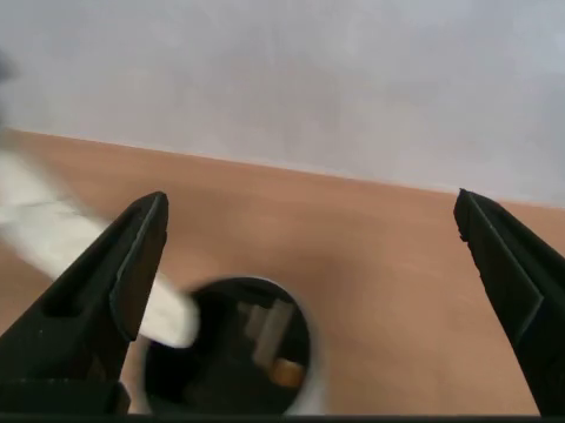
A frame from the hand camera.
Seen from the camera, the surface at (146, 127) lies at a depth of 87.4 centimeters.
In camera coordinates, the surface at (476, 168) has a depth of 62.8 centimeters.
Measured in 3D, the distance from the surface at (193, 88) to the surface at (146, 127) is 19.5 centimeters.
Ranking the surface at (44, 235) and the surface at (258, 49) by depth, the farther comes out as the surface at (258, 49).
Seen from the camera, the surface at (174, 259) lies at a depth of 67.2 centimeters.
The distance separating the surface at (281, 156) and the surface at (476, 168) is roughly 35.6 centimeters.
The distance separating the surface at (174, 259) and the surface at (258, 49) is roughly 38.4 centimeters.
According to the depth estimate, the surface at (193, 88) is 74.4 centimeters from the camera.
